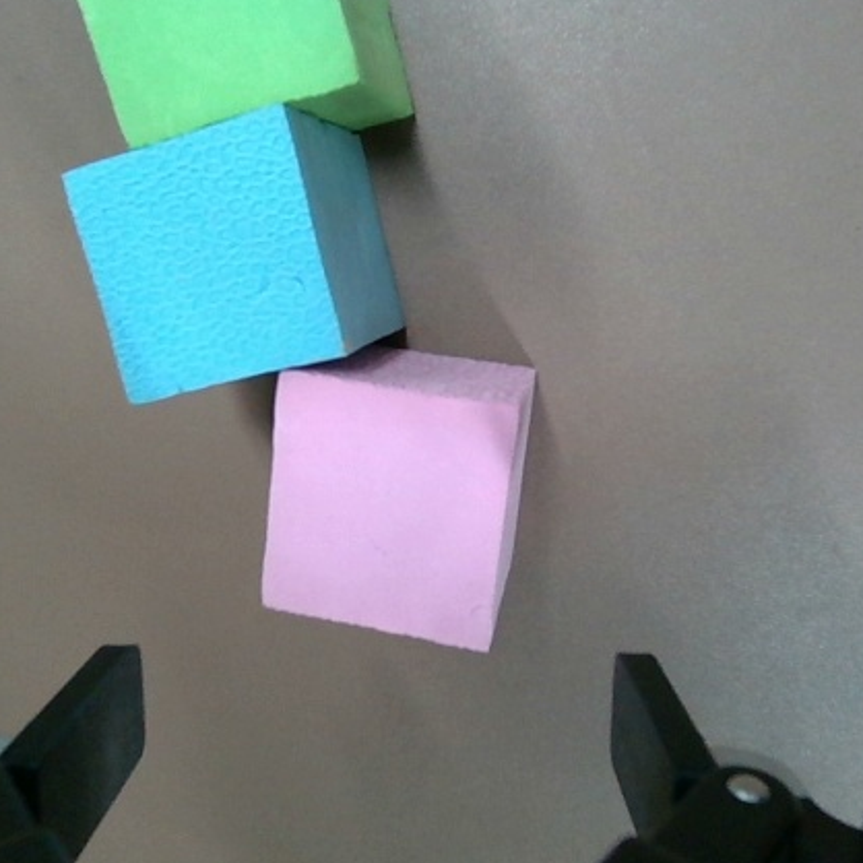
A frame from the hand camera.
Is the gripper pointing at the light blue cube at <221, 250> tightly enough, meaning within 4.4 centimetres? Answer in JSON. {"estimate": false}
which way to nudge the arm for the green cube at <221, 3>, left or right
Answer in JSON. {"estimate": "left"}
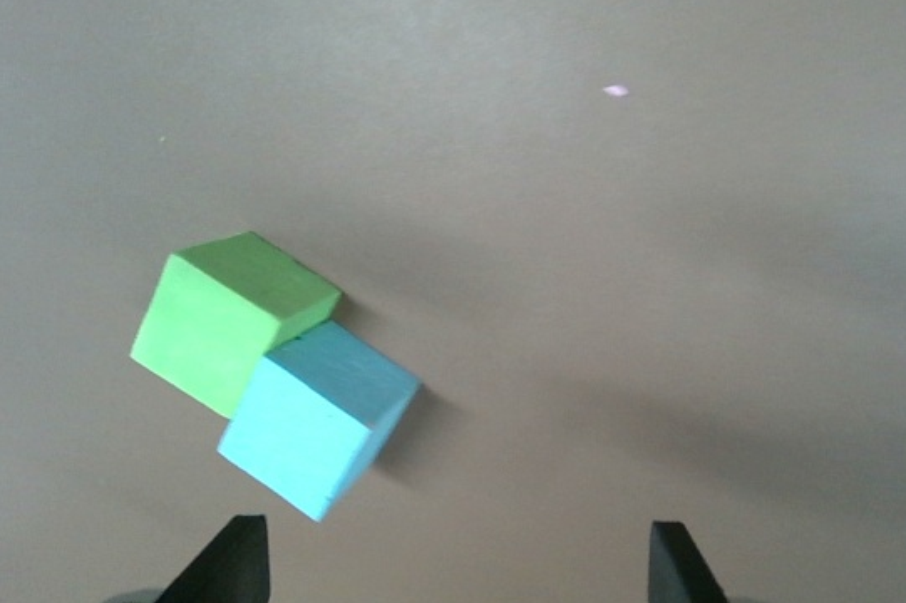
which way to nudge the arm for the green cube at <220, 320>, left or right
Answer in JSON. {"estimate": "left"}
